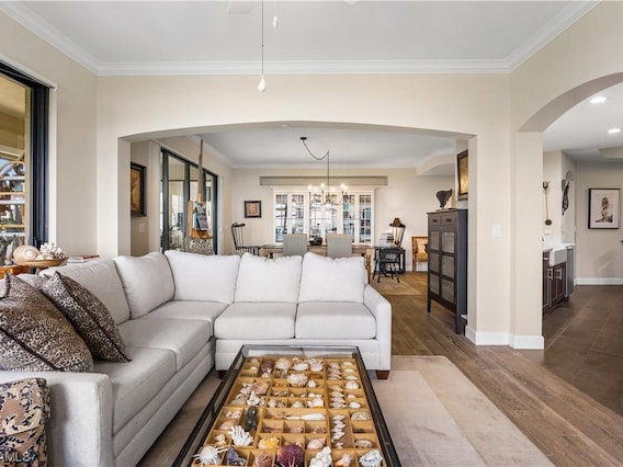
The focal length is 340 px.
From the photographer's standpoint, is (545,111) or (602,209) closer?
(545,111)

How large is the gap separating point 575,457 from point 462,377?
895mm

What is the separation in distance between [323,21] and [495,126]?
2.02 m

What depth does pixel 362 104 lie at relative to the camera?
3.45 m

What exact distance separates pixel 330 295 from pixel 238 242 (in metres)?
5.62

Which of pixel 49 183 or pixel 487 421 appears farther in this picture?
pixel 49 183

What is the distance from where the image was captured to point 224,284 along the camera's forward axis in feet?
10.1

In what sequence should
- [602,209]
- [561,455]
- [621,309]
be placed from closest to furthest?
[561,455] < [621,309] < [602,209]

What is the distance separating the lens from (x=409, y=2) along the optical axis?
8.05ft

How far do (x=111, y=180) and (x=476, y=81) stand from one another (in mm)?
3886

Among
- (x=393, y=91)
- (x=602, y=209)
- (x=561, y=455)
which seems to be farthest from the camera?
(x=602, y=209)

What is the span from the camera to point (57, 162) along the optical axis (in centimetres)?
292

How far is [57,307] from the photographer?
160 centimetres

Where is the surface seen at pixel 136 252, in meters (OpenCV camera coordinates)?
(-2.19, 0.24, 4.20)

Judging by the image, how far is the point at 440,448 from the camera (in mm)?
1756

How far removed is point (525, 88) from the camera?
125 inches

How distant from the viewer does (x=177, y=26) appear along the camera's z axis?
2.77 meters

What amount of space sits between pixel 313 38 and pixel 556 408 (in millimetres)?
3322

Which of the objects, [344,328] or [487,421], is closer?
[487,421]

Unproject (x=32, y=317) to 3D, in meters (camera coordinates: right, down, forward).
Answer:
(-1.13, 0.34, 1.35)

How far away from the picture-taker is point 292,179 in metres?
8.29

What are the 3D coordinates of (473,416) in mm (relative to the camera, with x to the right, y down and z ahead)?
(992, 1121, 2078)

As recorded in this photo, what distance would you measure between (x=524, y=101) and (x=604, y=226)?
17.5 ft
